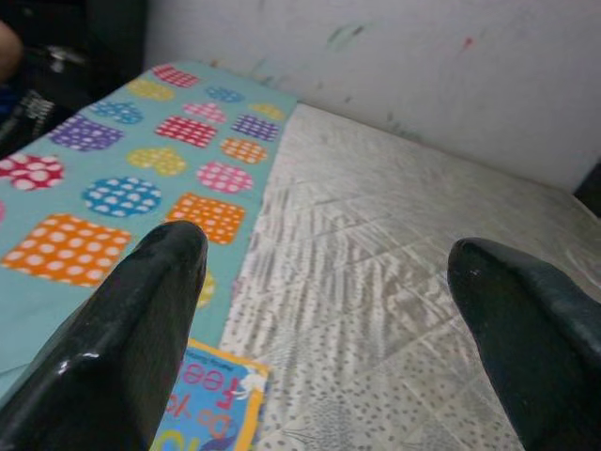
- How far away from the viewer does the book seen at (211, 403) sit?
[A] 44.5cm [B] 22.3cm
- A
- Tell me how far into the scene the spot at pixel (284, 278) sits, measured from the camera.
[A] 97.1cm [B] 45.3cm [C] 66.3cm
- C
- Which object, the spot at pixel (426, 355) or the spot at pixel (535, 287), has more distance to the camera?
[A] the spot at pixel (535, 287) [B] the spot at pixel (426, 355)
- B
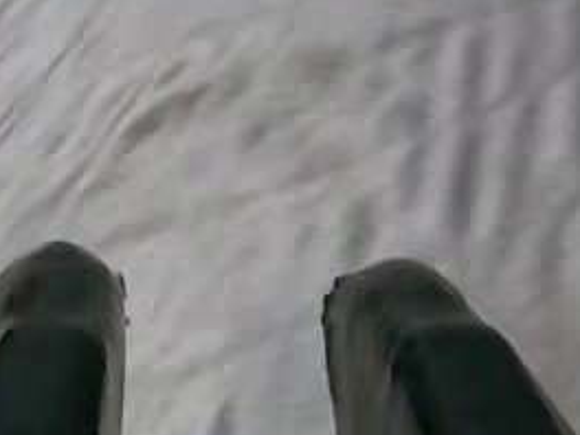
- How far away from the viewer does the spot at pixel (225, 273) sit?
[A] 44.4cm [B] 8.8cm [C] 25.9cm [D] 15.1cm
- A
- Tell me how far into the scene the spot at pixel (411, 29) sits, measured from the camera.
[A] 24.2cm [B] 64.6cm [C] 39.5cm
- B
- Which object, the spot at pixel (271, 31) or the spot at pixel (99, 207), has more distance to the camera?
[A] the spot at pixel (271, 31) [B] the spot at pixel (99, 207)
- A
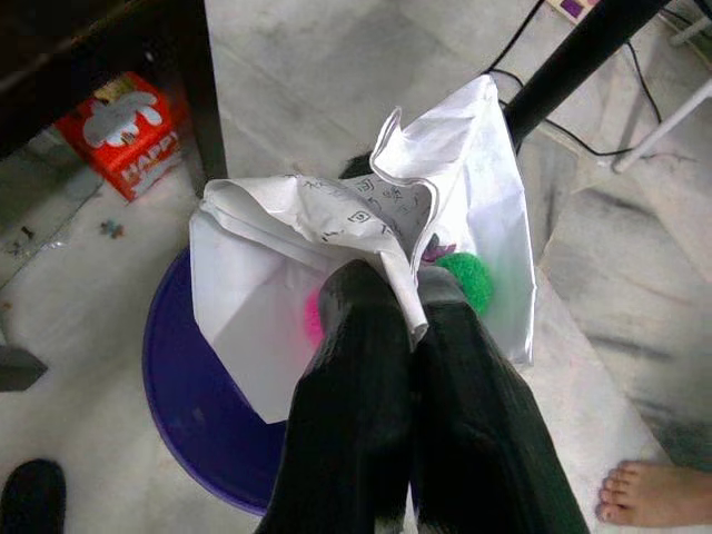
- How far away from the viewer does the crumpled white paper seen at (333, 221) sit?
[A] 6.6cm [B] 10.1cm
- B
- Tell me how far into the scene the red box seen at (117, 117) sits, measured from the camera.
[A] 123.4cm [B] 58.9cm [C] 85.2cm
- B
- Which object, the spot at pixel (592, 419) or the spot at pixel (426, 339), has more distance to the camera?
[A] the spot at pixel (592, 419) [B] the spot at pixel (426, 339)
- A
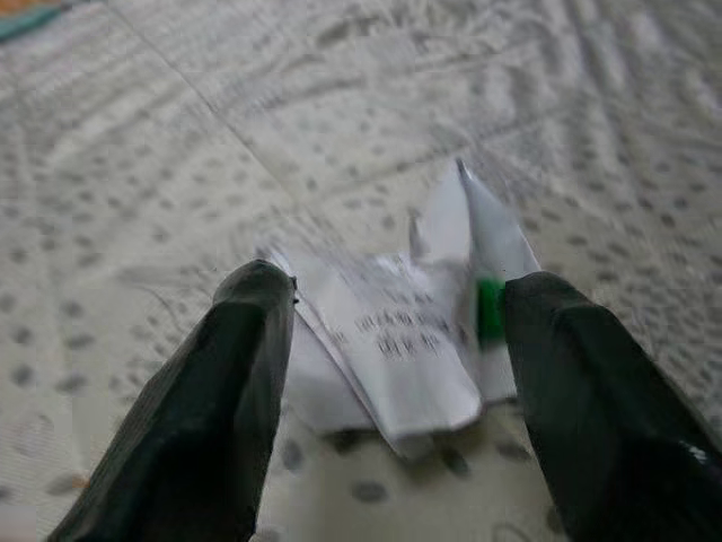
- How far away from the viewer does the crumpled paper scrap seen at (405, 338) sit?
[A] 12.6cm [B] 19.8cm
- A
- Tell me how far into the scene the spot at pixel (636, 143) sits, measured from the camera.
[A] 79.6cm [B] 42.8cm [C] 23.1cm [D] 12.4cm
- C
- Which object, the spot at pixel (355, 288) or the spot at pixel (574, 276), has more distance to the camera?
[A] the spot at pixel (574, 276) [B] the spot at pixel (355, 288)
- A
